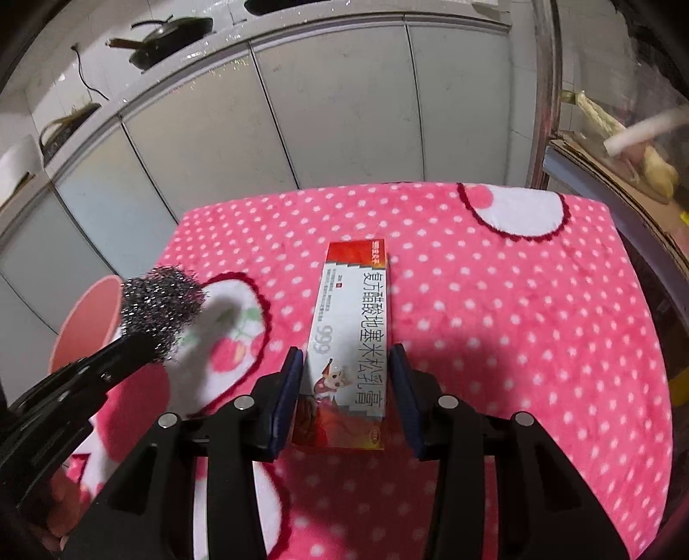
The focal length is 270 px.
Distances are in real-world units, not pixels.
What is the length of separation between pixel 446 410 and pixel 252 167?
73.5 centimetres

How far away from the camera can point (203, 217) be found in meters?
0.293

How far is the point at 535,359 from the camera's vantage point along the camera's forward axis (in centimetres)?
12.7

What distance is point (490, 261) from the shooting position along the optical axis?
0.177 metres

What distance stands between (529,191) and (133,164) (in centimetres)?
87.1

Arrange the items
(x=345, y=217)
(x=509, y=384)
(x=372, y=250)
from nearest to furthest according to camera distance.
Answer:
(x=509, y=384) < (x=372, y=250) < (x=345, y=217)

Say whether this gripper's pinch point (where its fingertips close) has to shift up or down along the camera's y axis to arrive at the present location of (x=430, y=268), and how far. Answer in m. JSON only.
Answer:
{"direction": "up", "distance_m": 0.048}

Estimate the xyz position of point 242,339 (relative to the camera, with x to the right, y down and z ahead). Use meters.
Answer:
(-0.074, 0.040, 0.179)

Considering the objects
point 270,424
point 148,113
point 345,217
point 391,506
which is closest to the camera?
point 270,424

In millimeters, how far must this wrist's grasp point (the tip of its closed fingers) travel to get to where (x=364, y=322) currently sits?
20

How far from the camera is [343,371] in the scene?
0.118 m

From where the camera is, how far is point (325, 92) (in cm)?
53.9

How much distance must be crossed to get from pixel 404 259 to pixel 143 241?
883mm

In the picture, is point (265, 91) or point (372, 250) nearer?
point (372, 250)

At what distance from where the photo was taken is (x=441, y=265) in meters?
0.185

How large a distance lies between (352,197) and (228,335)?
0.166 metres

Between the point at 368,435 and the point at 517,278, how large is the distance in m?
0.149

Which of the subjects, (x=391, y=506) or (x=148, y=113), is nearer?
(x=391, y=506)

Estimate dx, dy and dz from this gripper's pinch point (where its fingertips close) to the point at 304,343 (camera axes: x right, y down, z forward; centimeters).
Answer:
(-2.8, 0.2, 3.9)

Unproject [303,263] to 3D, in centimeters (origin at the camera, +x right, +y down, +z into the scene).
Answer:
(-3.4, -1.7, 21.3)

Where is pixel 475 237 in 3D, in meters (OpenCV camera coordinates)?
(0.104, -0.037, 0.193)

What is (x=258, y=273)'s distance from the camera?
8.53 inches

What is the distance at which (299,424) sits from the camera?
0.341 feet

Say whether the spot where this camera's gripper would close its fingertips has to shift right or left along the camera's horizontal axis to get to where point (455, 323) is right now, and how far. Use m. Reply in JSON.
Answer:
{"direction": "right", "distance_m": 0.068}

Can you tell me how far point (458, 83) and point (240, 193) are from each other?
724 mm

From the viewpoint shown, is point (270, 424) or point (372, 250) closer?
point (270, 424)

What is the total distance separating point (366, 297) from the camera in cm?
14.5
